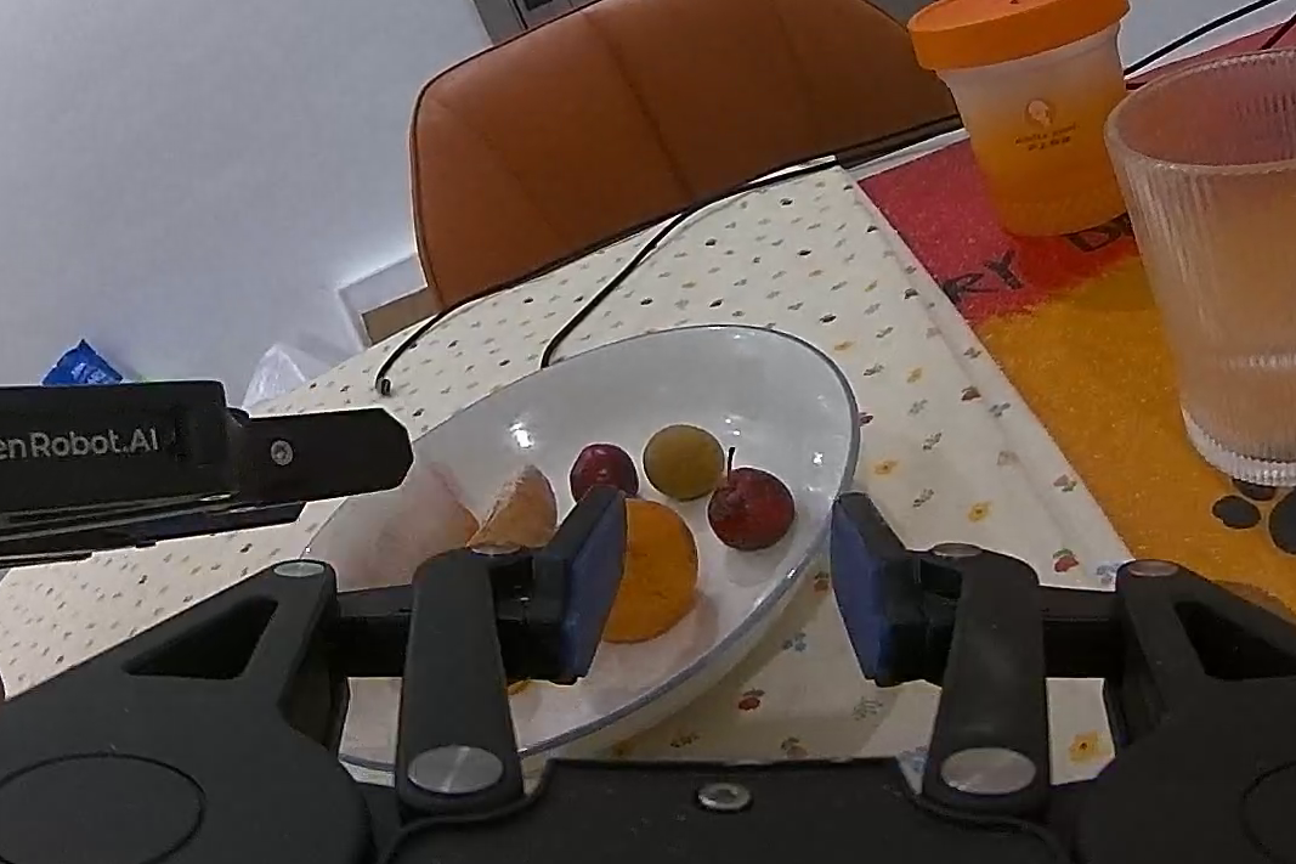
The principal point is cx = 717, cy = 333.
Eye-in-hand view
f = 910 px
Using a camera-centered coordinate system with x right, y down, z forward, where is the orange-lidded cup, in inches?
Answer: (4.8, -3.9, 13.7)
